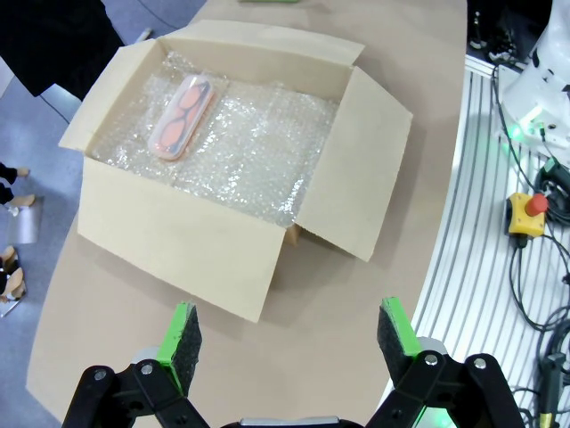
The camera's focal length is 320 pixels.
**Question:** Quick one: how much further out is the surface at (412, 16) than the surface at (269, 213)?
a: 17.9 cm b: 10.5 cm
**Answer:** b

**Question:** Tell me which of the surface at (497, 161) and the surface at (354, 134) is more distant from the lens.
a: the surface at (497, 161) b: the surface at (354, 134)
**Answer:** a

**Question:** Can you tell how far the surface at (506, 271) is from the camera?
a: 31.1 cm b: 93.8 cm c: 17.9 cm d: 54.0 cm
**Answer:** d

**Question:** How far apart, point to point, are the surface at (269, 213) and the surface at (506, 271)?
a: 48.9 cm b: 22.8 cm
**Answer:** a

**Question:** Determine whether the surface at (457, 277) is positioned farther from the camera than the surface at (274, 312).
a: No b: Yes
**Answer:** b

